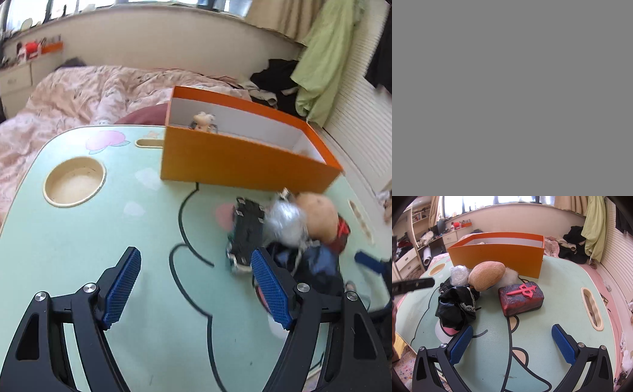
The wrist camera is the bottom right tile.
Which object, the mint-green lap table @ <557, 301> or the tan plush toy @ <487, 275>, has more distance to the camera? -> The mint-green lap table.
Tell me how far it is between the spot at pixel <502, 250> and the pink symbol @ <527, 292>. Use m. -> ~0.095 m.
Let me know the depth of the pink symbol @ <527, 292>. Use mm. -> ~126 mm.
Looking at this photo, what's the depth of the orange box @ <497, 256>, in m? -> ~0.170 m.
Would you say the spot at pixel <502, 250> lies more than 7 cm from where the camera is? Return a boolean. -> True
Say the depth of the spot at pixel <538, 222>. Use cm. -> ~100.4 cm.
